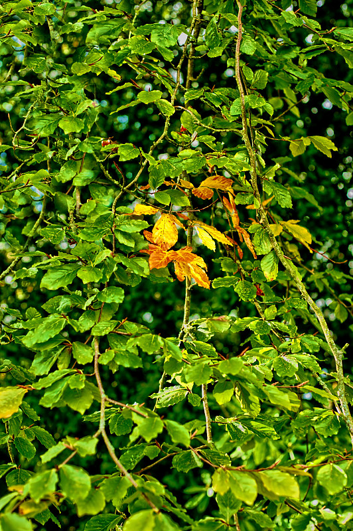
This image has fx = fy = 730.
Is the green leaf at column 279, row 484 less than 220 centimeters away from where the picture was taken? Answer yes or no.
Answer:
yes
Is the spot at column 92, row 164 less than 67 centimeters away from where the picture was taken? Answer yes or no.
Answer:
no
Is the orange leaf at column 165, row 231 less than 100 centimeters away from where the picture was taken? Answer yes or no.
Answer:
no
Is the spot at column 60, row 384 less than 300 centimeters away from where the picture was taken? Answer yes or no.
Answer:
yes
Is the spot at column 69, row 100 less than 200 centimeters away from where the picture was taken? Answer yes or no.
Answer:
yes
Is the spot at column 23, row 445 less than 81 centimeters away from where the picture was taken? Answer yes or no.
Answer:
no
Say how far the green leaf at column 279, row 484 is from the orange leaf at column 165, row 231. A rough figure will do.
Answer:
62 centimeters
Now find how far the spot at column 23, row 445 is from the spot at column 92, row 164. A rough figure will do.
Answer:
64 centimeters
